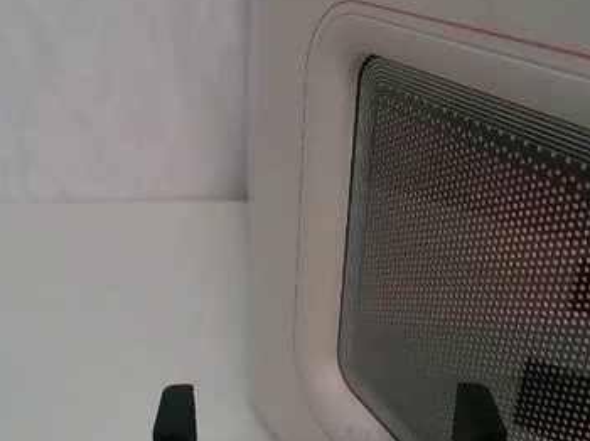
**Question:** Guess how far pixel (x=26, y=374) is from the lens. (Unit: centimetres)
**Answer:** 36.9

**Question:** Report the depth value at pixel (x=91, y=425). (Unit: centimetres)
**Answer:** 33.7

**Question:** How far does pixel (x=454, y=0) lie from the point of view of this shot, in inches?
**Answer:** 7.0

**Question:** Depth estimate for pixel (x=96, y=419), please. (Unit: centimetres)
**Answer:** 34.1

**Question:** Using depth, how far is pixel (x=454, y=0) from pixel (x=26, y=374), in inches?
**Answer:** 12.0

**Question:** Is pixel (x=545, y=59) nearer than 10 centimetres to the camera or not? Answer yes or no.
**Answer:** No.

